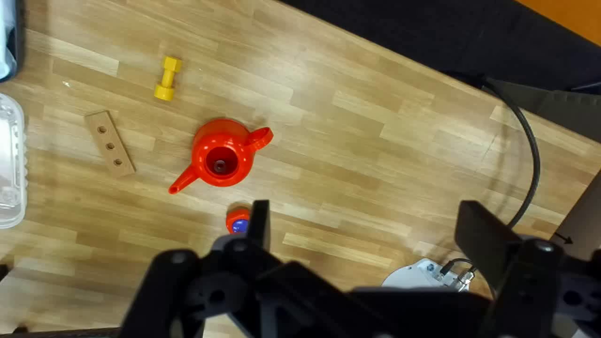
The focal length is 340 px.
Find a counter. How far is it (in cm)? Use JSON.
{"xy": [352, 154], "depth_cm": 66.8}
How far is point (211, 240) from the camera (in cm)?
70.0
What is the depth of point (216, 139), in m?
0.540
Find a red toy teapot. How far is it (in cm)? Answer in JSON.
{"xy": [222, 138], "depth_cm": 54.1}
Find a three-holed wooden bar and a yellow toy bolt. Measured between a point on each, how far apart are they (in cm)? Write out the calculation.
Three-holed wooden bar: at (107, 137), depth ≈ 58.4 cm
Yellow toy bolt: at (167, 77), depth ≈ 54.7 cm
Difference across the image ≈ 14.8 cm
Depth difference = 58.4 − 54.7 = 3.7 cm
Straight-line distance = √(difference across the image² + depth difference²) = √(14.8² + 3.7²) = 15.3 cm
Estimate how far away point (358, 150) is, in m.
0.666
